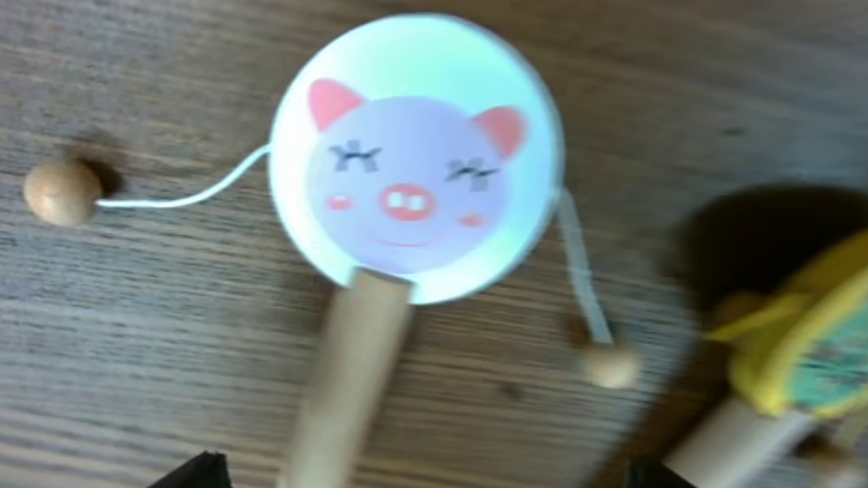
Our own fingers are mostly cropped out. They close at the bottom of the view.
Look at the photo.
- end effector to the yellow cat-face rattle drum at [832, 341] axial: 0.021 meters
- the yellow cat-face rattle drum at [832, 341] lateral offset from jaws: right 0.079 meters
